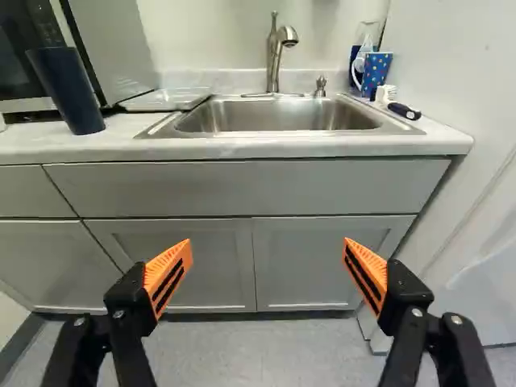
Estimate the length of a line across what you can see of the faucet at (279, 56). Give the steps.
Real size ≈ 22.6 cm
Endpoints: (274, 92), (285, 25)
Size in the image = √((285 − 274)² + (92 − 25)²) = 68 px
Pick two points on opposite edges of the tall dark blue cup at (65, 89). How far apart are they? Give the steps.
Real size ≈ 7.9 cm
Endpoints: (51, 97), (87, 78)
Size in the image = √((87 − 51)² + (97 − 78)²) = 41 px
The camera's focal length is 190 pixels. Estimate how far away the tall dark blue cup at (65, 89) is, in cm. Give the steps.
Depth = focal length × real size ÷ size in the image = 190 × 7.9 ÷ 41 = 36.6 cm
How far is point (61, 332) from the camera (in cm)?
9.4
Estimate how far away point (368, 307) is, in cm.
76.0
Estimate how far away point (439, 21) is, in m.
0.456
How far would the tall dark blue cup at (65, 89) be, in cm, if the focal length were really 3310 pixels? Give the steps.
Depth = focal length × real size ÷ size in the image = 3310 × 7.9 ÷ 41 = 637.8 cm
